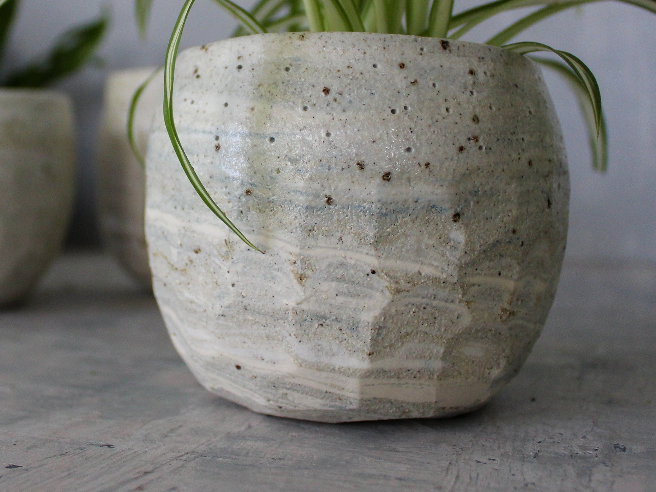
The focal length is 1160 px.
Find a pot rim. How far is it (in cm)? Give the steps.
Location: (347, 34)
Edges: (182, 49), (506, 49)
Size in the image = 506 - 182 = 324 px
Physical size ≈ 8.6 cm
Depth = focal length × physical size / size in the image = 1160 × 8.6 / 324 = 30.8 cm
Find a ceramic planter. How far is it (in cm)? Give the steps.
Location: (357, 222)
Edges: (149, 241), (566, 204)
Size in the image = √((566 - 149)² + (241 - 204)²) = 419 px
Physical size ≈ 11.0 cm
Depth = focal length × physical size / size in the image = 1160 × 11.0 / 419 = 30.5 cm
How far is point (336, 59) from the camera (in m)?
0.304
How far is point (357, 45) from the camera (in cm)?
30.5
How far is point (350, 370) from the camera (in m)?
0.306
